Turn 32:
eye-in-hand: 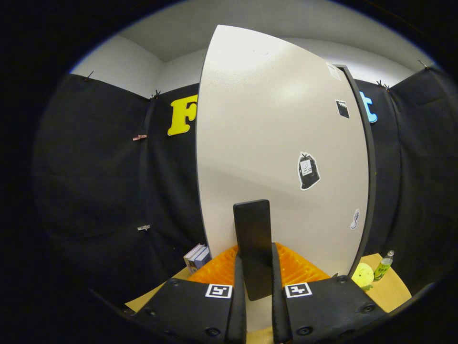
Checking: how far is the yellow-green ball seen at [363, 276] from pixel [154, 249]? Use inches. 48.3 in
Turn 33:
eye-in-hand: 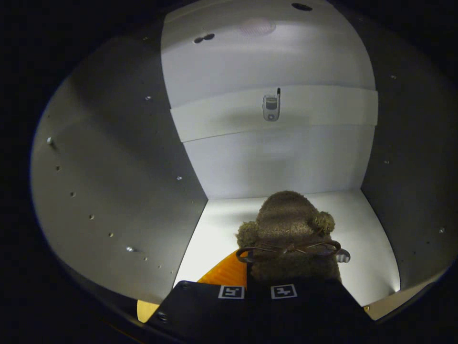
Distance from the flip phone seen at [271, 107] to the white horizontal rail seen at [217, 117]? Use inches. 3.2 in
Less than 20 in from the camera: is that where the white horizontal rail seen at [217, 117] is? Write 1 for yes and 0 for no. 1
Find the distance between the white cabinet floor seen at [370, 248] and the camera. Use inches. 4.9 in
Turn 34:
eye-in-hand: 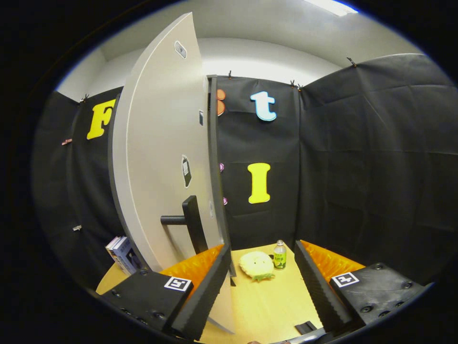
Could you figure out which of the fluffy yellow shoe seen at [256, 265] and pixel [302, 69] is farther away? pixel [302, 69]
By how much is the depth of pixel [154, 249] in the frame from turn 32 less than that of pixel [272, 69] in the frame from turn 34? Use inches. 5.5 in
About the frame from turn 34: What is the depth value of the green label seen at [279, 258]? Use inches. 23.5 in
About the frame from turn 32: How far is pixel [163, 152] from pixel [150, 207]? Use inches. 16.3 in
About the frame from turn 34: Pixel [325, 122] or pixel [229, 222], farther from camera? pixel [229, 222]
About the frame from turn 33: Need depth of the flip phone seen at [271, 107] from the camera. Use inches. 7.7 in
